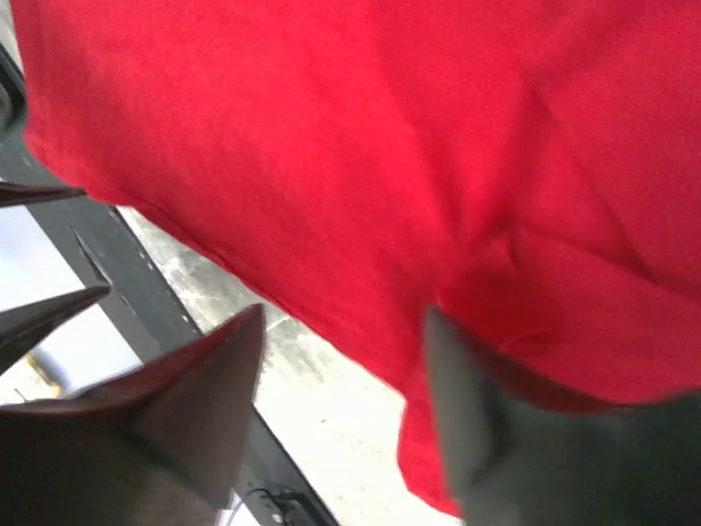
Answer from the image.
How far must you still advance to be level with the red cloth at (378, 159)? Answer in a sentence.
Along the tool axis, the red cloth at (378, 159) sits beyond the tool tip by 3.5 in.

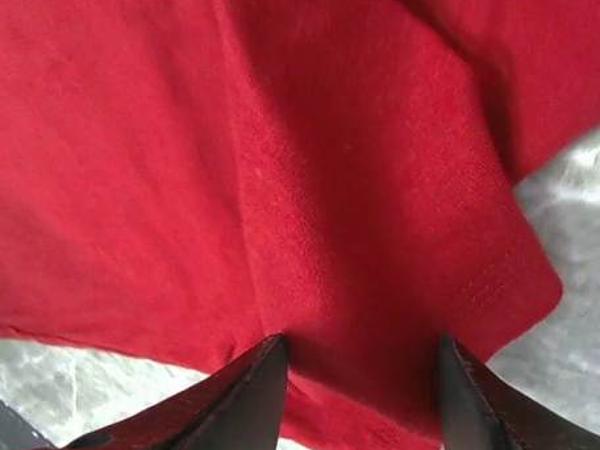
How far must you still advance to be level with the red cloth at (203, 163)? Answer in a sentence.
Along the tool axis, the red cloth at (203, 163) sits beyond the tool tip by 2.4 in.

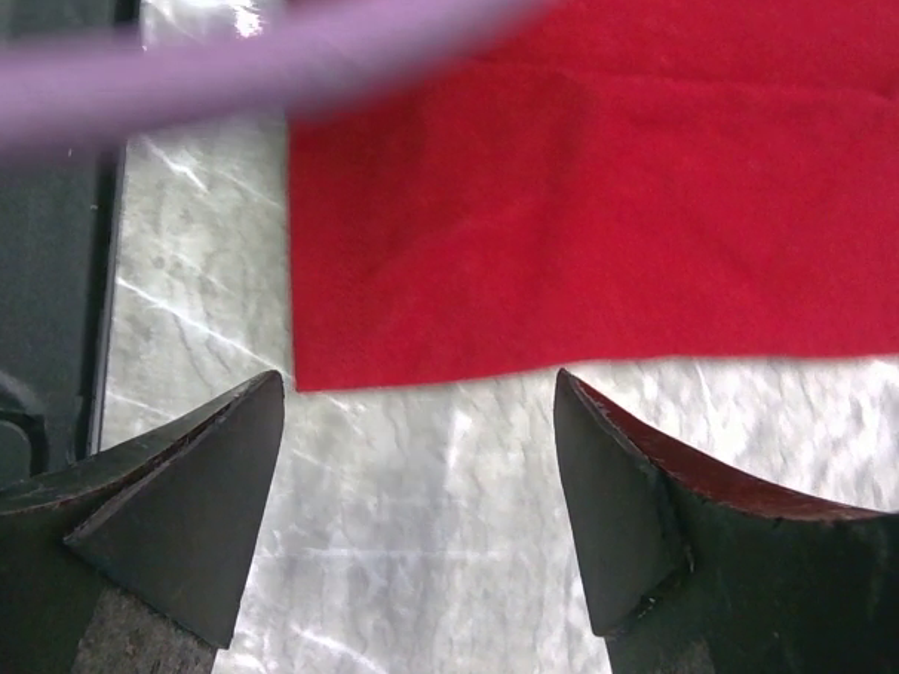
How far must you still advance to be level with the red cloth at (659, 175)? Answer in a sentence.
Along the tool axis, the red cloth at (659, 175) sits beyond the tool tip by 3.8 in.

